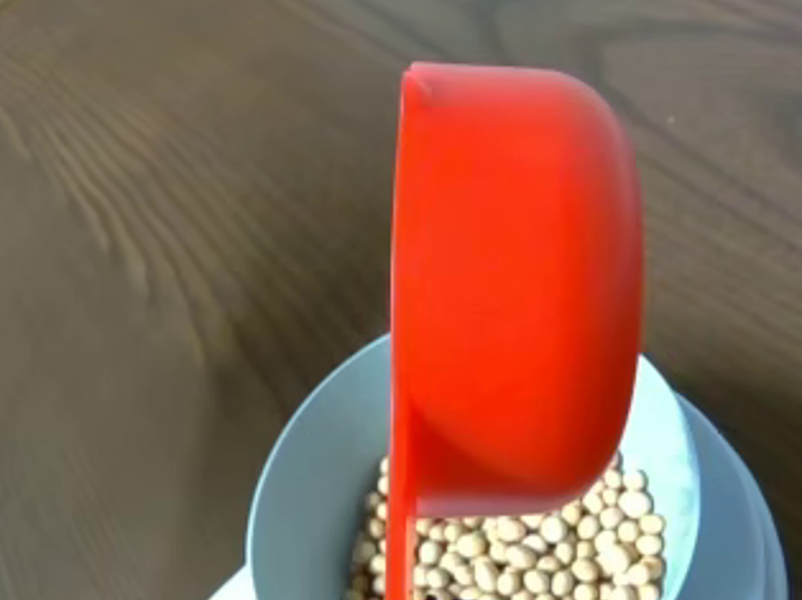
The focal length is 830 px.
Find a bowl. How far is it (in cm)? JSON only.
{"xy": [320, 476], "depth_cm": 25.1}
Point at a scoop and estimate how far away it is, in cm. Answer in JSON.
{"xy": [519, 241], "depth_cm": 8.9}
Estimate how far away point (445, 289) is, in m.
0.088
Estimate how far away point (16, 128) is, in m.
0.629
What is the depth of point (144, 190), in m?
0.508
